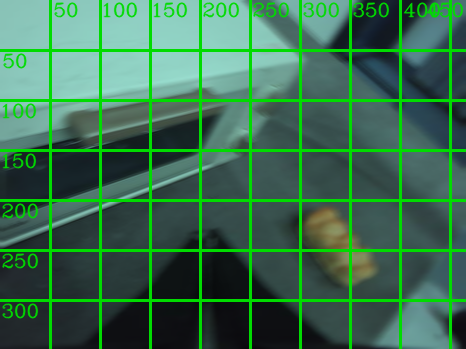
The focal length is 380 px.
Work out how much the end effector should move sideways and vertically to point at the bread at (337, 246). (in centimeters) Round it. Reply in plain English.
Getting the TCP in line with the bread at (337, 246) takes 17 centimetres to the right and 21 centimetres down.
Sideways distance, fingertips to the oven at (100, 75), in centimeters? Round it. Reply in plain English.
To line the gripper up with the oven at (100, 75), it needs to move 8 centimetres to the left.
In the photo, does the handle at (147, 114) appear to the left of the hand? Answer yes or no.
Yes
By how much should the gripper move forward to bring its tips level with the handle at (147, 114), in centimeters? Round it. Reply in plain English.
For the fingertips to be even with the handle at (147, 114), the arm must advance 17 centimetres.
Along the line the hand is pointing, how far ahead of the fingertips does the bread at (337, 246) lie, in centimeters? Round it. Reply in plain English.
The bread at (337, 246) lies ahead of the gripper tips, along the gripper axis, by 30 centimetres.
